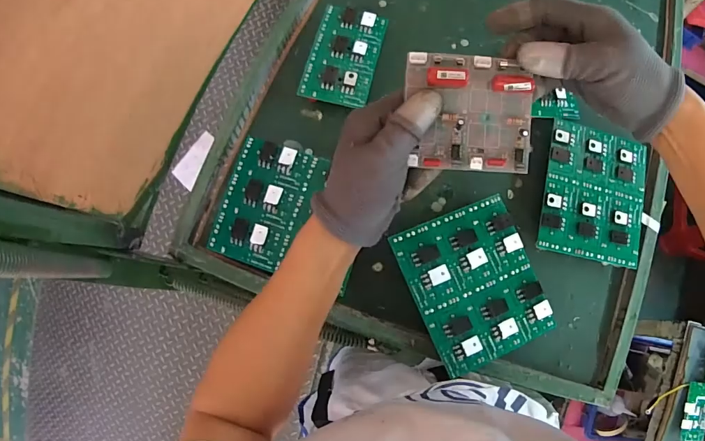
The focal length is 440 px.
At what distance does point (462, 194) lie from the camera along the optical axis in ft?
1.58

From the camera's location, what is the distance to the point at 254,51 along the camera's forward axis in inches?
18.87

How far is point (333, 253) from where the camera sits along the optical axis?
32.0 cm

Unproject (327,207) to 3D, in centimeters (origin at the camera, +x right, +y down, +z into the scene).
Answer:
(-1.8, -0.9, 30.6)

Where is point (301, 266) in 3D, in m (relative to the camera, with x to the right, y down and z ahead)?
(-0.037, 0.033, 0.314)

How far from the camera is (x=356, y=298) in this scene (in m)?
0.48

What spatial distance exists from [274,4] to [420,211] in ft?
1.04

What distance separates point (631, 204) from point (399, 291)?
296 millimetres

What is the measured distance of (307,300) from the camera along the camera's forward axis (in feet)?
1.05

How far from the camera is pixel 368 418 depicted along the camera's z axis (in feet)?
0.93

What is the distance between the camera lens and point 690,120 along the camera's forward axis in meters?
0.22

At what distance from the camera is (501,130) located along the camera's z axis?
0.923 ft

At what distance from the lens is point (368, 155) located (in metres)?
0.28

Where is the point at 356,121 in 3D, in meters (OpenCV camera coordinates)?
(0.002, -0.068, 0.297)
